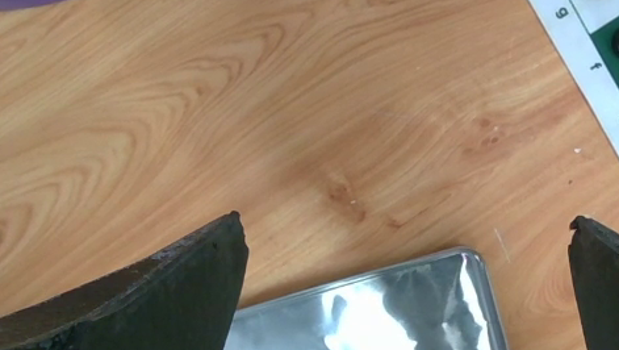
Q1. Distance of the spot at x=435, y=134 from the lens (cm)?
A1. 32cm

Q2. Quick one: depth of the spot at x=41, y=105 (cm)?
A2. 33cm

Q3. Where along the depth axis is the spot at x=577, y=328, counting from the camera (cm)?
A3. 33cm

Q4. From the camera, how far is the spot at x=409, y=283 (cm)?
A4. 33cm

